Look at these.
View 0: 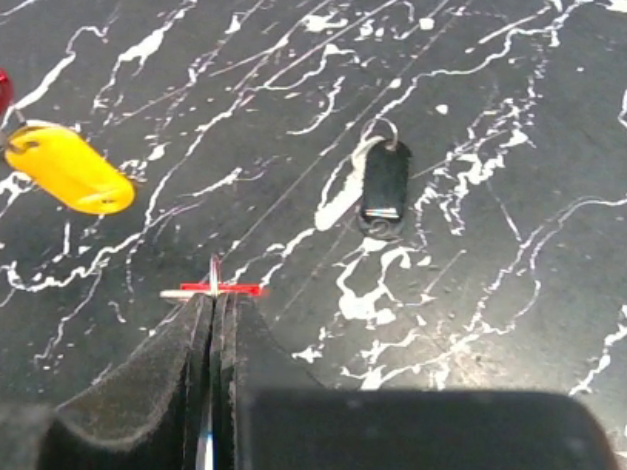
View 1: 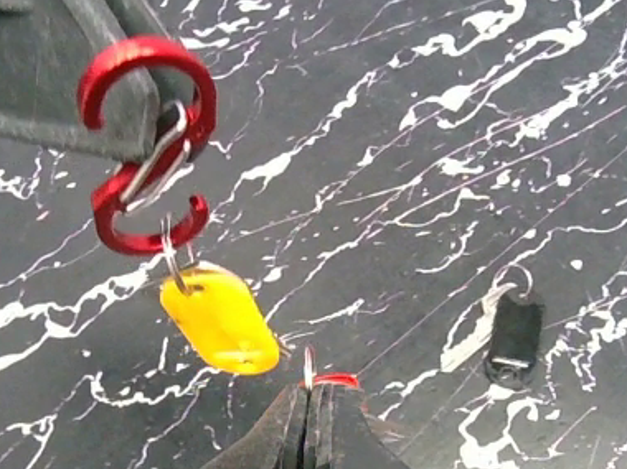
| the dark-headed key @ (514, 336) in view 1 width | 21 millimetres |
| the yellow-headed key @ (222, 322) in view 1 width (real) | 20 millimetres |
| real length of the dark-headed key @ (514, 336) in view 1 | 42 millimetres |
